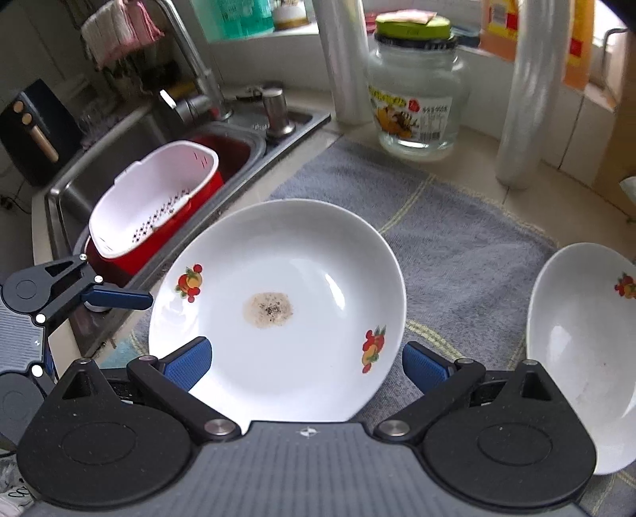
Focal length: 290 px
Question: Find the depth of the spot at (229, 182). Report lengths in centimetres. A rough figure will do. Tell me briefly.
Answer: The camera is separated from the spot at (229, 182) by 33 centimetres.

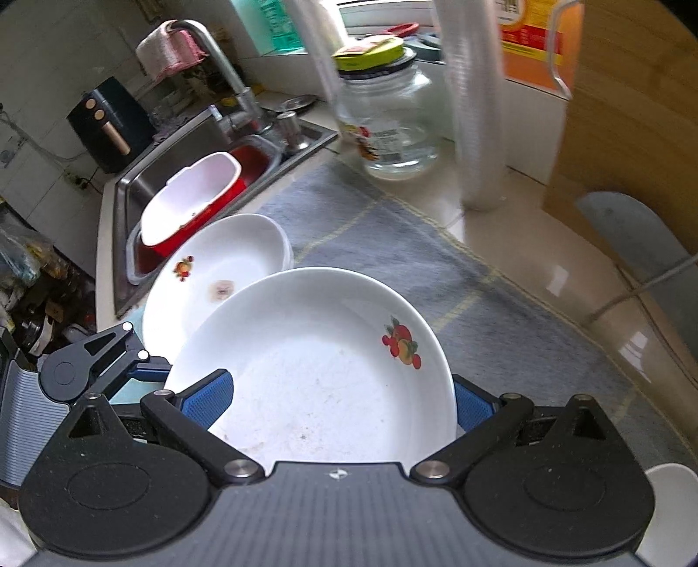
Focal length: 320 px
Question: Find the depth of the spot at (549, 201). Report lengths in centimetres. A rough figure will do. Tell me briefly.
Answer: The camera is separated from the spot at (549, 201) by 19 centimetres.

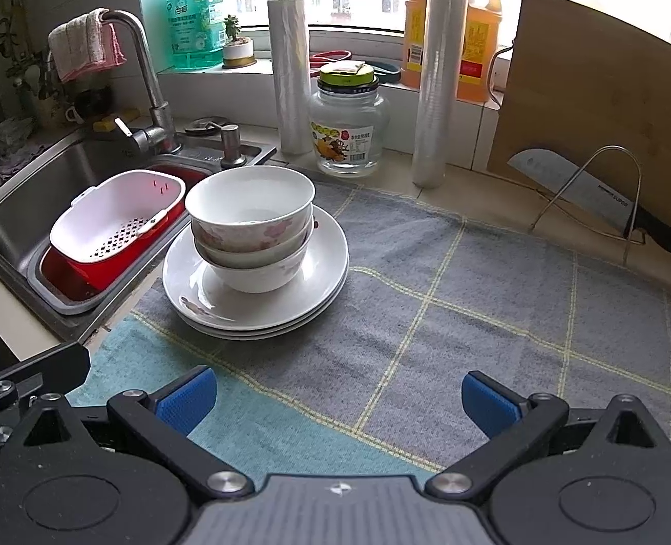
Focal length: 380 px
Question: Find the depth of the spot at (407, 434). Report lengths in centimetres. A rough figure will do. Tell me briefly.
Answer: The camera is separated from the spot at (407, 434) by 28 centimetres.

